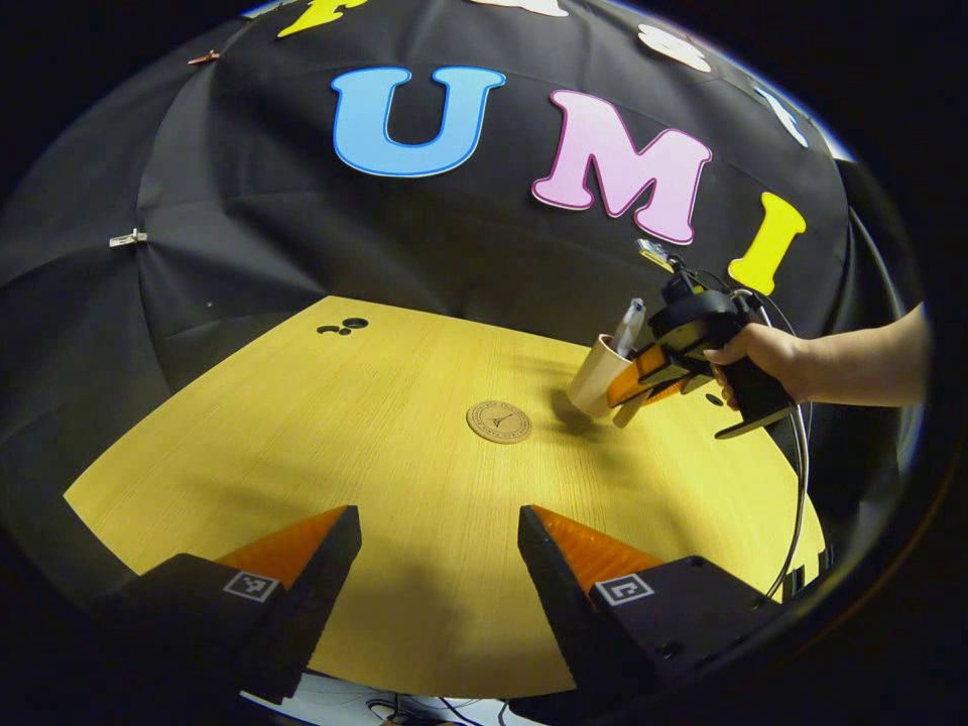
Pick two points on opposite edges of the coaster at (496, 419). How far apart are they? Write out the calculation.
True size ≈ 9.1 cm
Edge pixels: (467, 411), (529, 432)
Apparent size = √((529 − 467)² + (432 − 411)²) = 65 px
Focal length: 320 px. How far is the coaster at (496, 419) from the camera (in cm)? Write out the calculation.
Depth = focal length × true size / apparent size = 320 × 9.1 / 65 = 44.8 cm
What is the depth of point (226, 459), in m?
0.28
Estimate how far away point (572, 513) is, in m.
0.30
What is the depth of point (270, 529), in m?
0.23
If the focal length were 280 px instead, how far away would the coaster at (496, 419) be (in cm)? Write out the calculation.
Depth = focal length × true size / apparent size = 280 × 9.1 / 65 = 39.2 cm
